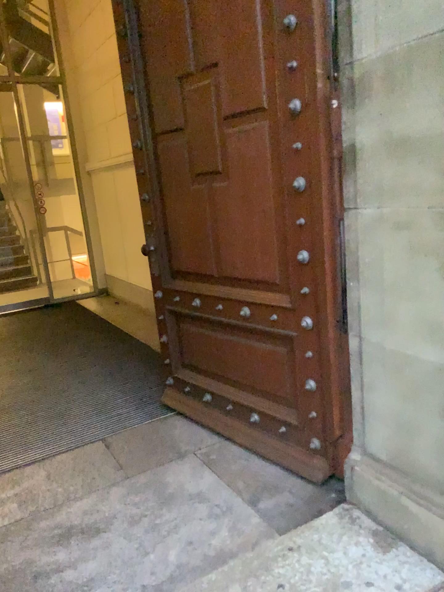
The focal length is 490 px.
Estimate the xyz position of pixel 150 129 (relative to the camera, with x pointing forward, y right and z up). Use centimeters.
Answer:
(280, -40, 91)

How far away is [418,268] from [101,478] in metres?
1.82

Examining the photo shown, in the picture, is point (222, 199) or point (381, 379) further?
point (222, 199)

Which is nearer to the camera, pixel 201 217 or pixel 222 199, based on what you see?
pixel 222 199

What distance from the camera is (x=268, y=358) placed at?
8.04 ft

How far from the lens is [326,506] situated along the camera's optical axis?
6.88ft

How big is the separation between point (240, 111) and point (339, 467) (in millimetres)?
1675

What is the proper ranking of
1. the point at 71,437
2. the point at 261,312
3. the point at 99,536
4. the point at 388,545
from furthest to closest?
1. the point at 71,437
2. the point at 261,312
3. the point at 99,536
4. the point at 388,545

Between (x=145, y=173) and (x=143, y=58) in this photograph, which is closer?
(x=143, y=58)

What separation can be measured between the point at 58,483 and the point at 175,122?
76.7 inches

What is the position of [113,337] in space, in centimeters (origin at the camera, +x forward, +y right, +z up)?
(473, -104, -46)

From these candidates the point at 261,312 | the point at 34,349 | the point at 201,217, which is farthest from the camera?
the point at 34,349

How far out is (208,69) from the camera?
2.32 m

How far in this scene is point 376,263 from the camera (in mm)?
1798

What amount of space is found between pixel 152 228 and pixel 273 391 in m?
1.25

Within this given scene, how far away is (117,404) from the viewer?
331 centimetres

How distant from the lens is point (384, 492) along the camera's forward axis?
1910 millimetres

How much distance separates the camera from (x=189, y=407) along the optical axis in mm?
2998

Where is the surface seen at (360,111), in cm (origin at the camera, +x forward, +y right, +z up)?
(174, 49, 63)

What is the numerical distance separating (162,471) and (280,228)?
135 centimetres

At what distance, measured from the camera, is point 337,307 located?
2.02 m

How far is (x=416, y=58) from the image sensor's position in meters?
1.50

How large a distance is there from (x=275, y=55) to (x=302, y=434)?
67.2 inches
